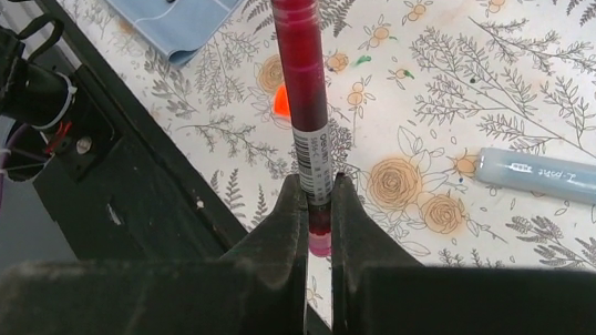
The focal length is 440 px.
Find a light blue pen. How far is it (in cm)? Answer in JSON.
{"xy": [584, 183], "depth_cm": 26.5}
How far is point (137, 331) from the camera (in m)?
0.032
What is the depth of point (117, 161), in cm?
43.4
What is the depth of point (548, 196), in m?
0.283
